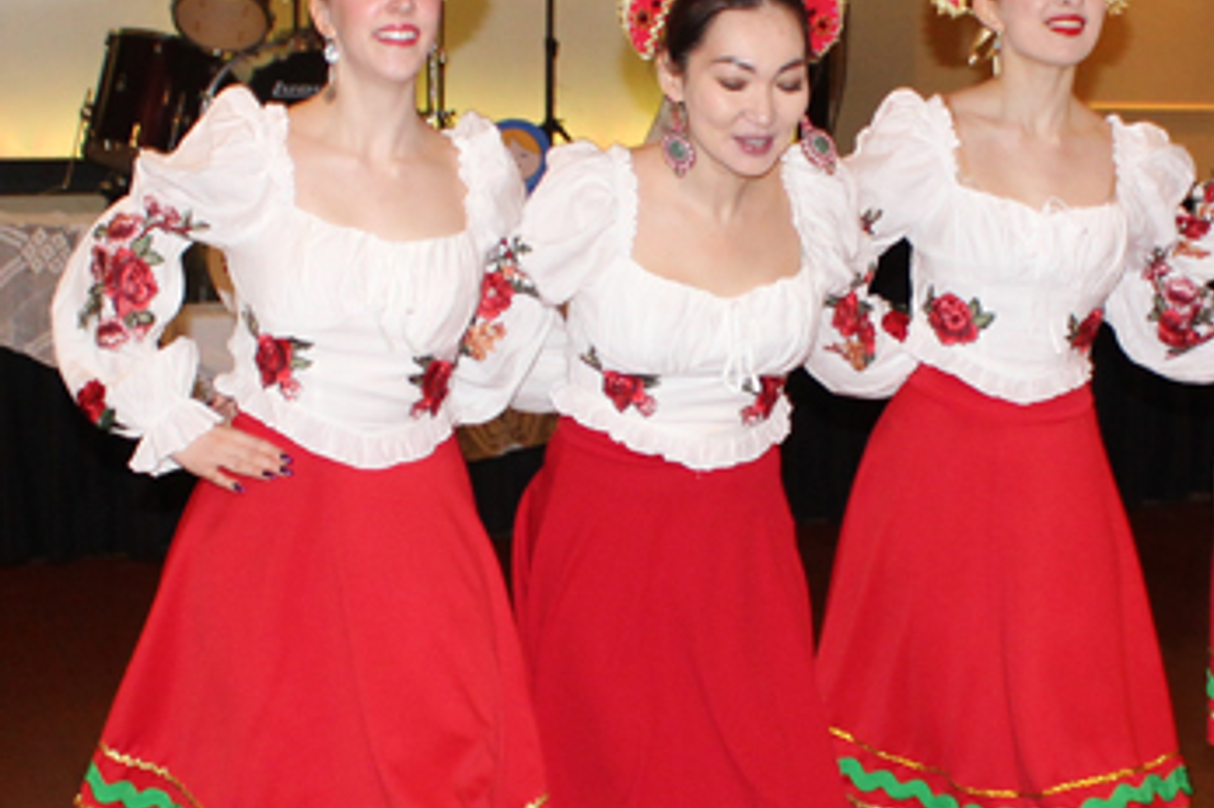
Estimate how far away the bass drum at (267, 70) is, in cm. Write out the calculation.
Edge pixels: (207, 95), (323, 46)
Actual span ≈ 33.2 cm
Span in the image = √((323 - 207)² + (95 - 46)²) = 126 px
Focal length ≈ 2110 px
Depth = focal length · actual span / span in the image = 2110 · 33.2 / 126 = 556.0 cm
